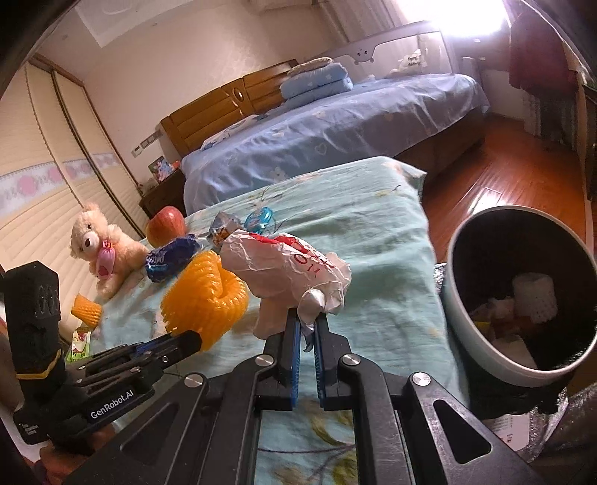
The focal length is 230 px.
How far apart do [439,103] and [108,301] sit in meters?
1.368

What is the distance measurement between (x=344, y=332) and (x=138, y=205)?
2.313 m

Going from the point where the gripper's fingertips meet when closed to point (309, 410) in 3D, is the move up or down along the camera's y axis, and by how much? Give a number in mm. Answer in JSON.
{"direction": "down", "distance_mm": 62}

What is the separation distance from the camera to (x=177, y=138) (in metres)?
1.874

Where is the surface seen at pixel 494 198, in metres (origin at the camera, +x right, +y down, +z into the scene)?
(0.883, -0.264, 0.758)

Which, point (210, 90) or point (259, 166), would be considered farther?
point (210, 90)

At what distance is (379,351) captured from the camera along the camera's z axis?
13.3cm

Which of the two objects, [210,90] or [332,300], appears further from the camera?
[210,90]

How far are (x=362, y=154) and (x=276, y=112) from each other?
150.3 centimetres

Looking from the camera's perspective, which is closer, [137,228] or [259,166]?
[259,166]

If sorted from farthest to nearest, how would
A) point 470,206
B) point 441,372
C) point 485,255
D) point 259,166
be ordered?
point 470,206
point 259,166
point 485,255
point 441,372

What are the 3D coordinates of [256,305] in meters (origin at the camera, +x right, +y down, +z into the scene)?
(-0.044, 0.047, 0.210)

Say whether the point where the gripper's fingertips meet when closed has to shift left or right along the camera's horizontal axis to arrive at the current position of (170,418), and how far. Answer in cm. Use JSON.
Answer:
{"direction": "left", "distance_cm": 4.2}

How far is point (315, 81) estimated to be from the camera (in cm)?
129.8

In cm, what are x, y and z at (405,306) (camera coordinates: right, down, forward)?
(7.2, 3.6, 14.7)

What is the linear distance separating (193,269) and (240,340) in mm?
75

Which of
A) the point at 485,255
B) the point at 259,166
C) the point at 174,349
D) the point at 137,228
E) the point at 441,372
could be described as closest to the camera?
the point at 441,372

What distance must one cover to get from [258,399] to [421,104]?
101.9 centimetres

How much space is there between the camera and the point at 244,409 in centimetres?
5.5

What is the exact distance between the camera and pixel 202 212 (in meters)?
0.476

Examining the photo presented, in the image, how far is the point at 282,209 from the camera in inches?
12.84

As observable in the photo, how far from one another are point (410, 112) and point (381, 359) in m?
0.880

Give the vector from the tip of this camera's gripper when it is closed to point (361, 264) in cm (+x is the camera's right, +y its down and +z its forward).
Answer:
(4.8, -2.9, 5.9)

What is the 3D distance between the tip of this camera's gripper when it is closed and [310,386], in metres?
0.050

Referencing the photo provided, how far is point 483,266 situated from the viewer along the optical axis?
0.219 m

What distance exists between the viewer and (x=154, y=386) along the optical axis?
0.179 m

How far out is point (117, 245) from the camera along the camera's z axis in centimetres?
40.7
